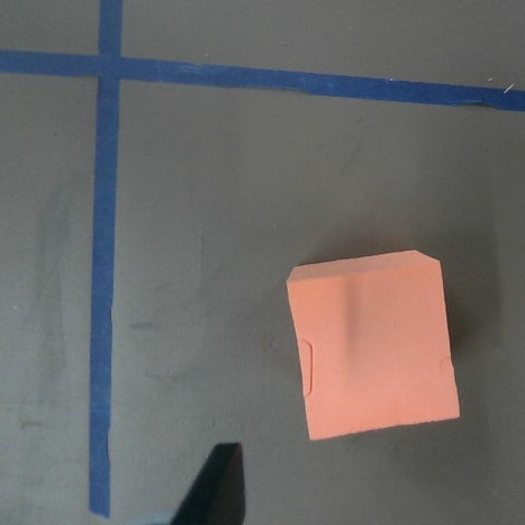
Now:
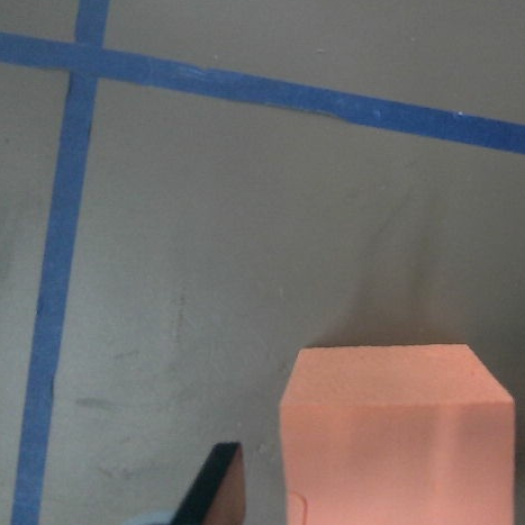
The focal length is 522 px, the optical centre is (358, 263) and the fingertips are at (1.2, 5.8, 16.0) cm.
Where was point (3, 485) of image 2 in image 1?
[80, 397]
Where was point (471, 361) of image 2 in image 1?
[416, 254]
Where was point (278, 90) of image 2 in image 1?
[255, 75]
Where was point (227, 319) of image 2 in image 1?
[237, 251]
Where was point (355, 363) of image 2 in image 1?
[335, 265]
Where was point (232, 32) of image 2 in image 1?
[216, 35]
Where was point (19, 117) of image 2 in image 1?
[63, 115]
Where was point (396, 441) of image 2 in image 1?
[366, 297]
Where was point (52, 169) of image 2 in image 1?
[92, 152]
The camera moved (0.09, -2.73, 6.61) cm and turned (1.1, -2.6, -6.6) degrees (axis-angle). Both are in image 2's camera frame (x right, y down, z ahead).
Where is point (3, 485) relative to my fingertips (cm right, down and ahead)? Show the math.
Same point in image 1: (80, 397)
Lens distortion: small
Corrected for the turn = (80, 397) rotated by (-1.1, 2.6, 6.6) degrees = (95, 374)
Disparity in y = 374 - 485 = -111 px
Pixels from centre = 374 - 263 = 111 px
Depth = (focal length × move down - pixels from centre × move ahead) / disparity = (522 × (-2.73) - 111 × 6.61) / (-111) = (-1425.06 - 733.71) / (-111) = -2158.77 / (-111) = 19.4 cm
Right of the camera = (x - centre x) × depth / focal length = (3 - 358) × 19.4 / 522 = -13.2 cm
Down from the camera = (y - centre y) × depth / focal length = (485 - 263) × 19.4 / 522 = 8.3 cm
From the fingertips = (right, down, depth) - fingertips = (-13.2, 8.3, 19.4) - (1.2, 5.8, 16.0) = (-14.4, 2.5, 3.4) cm
If I closed now, would that point be between the fingertips? no
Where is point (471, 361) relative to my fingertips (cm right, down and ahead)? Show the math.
Same point in image 1: (416, 254)
Lens distortion: small
Corrected for the turn = (416, 254) rotated by (-1.1, 2.6, 6.6) degrees = (440, 272)
Disparity in y = 272 - 361 = -89 px
Pixels from centre = 272 - 263 = 9 px
Depth = (focal length × move down - pixels from centre × move ahead) / disparity = (522 × (-2.73) - 9 × 6.61) / (-89) = (-1425.06 - 59.49) / (-89) = -1484.55 / (-89) = 16.7 cm
Right of the camera = (x - centre x) × depth / focal length = (471 - 358) × 16.7 / 522 = 3.6 cm
Down from the camera = (y - centre y) × depth / focal length = (361 - 263) × 16.7 / 522 = 3.1 cm
From the fingertips = (right, down, depth) - fingertips = (3.6, 3.1, 16.7) - (1.2, 5.8, 16.0) = (2.4, -2.7, 0.7) cm
If I closed now, would that point be between the fingertips? no
